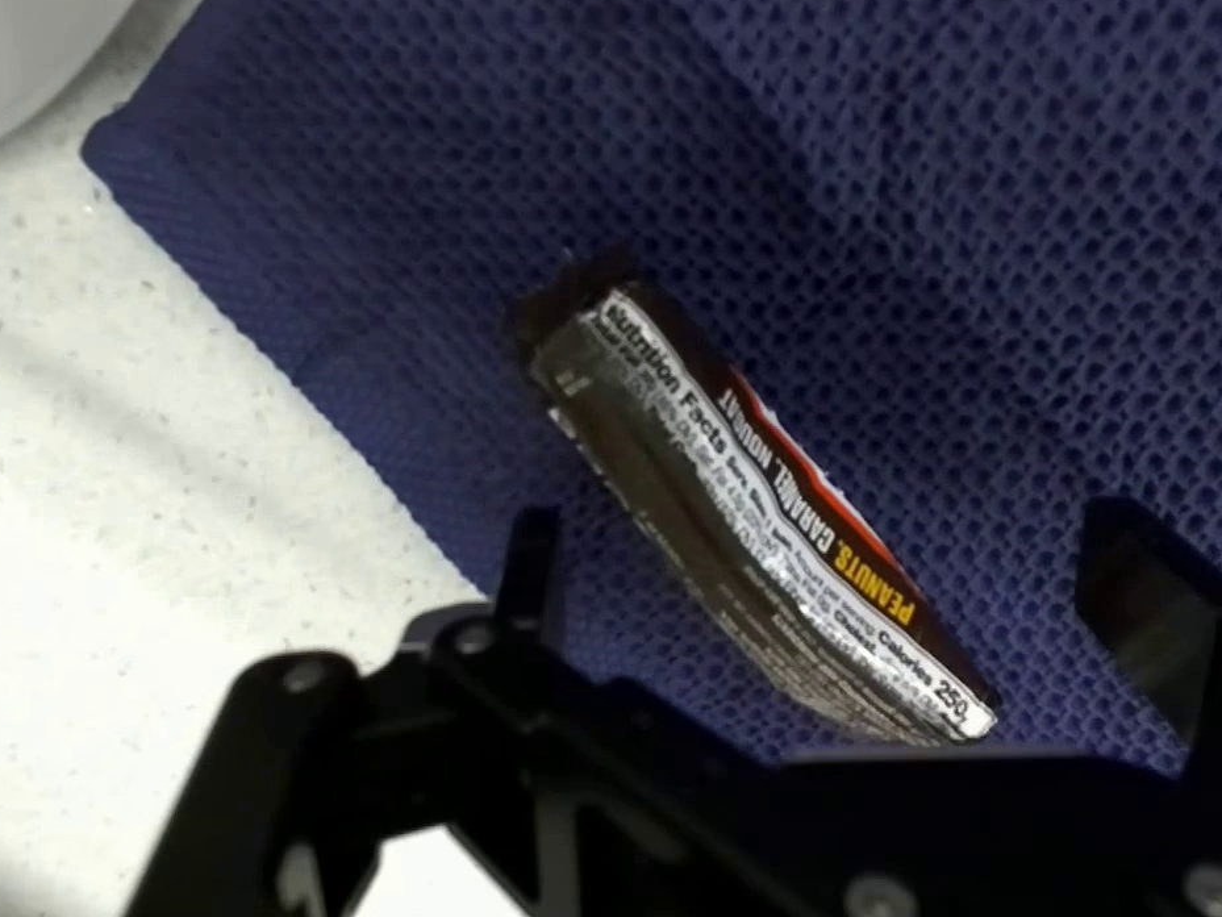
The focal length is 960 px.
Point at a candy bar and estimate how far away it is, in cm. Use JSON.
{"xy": [758, 534], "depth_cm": 17.3}
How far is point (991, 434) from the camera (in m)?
0.184
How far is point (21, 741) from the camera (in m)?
0.288
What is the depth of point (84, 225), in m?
0.204
